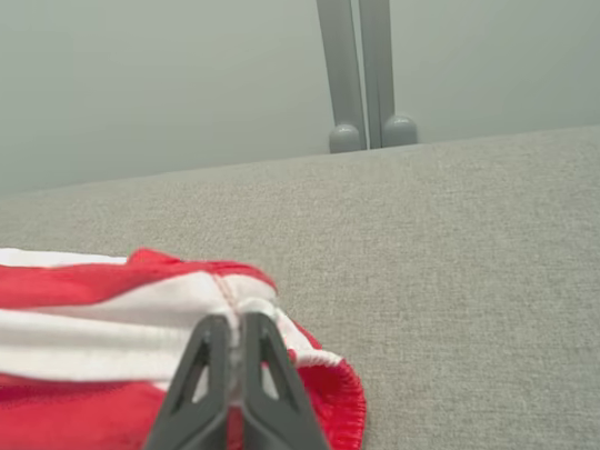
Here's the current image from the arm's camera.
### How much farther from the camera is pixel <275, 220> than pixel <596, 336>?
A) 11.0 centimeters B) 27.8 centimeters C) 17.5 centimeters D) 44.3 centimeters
A)

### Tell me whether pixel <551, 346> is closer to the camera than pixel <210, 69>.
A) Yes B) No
A)

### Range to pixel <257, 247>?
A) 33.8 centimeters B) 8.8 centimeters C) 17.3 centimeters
A)

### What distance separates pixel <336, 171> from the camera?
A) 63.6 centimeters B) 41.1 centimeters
B)

